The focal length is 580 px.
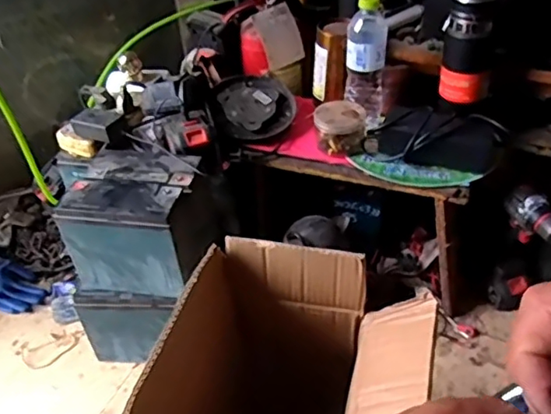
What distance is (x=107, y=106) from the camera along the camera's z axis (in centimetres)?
105.2

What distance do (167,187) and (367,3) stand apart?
1.405 ft

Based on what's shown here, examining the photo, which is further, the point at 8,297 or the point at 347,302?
the point at 8,297

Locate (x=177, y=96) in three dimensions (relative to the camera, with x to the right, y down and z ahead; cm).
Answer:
(-16.9, -19.0, 99.0)

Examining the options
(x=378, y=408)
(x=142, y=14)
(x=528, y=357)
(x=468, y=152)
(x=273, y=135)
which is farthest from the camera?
(x=142, y=14)

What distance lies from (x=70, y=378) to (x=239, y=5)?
0.75m

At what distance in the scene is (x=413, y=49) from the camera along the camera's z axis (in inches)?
41.69

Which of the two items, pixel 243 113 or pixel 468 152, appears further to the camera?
pixel 243 113

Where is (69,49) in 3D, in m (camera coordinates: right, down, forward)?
(-0.423, -0.324, 1.189)

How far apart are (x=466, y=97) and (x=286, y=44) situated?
356 millimetres

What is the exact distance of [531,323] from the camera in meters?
0.23

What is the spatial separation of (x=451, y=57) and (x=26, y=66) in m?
0.82

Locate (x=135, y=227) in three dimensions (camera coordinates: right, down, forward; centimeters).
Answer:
(-20.0, 2.9, 82.4)

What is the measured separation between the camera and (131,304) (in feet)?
3.02

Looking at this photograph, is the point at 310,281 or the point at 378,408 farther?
the point at 310,281

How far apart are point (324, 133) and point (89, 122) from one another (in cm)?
38.9

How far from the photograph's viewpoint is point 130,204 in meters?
0.83

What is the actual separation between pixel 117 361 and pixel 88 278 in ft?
0.61

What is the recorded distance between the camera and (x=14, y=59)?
114.7 cm

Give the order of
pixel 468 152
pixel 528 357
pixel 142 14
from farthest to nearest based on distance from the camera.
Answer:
pixel 142 14, pixel 468 152, pixel 528 357

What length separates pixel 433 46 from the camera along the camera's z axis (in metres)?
1.05

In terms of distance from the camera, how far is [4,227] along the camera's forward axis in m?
1.26

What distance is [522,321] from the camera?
23.2 centimetres
